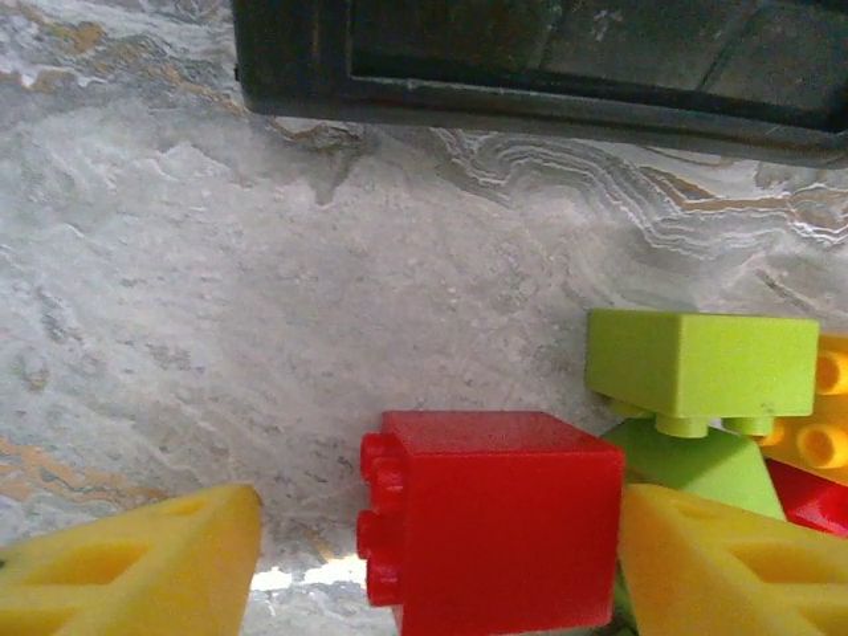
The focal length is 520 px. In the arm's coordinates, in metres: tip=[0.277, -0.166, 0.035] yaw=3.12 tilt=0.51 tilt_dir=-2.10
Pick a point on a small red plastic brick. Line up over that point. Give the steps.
Small red plastic brick: pixel (497, 517)
Where the gripper would land: (437, 514)
Gap right in the picture ≈ 0.007 m
Gap up in the picture ≈ 0.002 m
Picture right, in the arm's axes = (cos(yaw), sin(yaw)) = (cos(3.12), sin(3.12)) = (-1.000, 0.022)
Picture up, in the arm's axes = (-sin(yaw), cos(yaw)) = (-0.022, -1.000)
Move = gap right × picture right + gap up × picture up = 0.007 × (-1.000, 0.022) + 0.002 × (-0.022, -1.000) = (-0.007, -0.002) m
Target = tip + move = (0.277, -0.166) + (-0.007, -0.002) = (0.270, -0.168) m
Distance to move = √((-0.007)² + (-0.002)²) = 0.007 m
Lined up to begin with (within 0.02 m)? 0.007 < 0.02, so yes
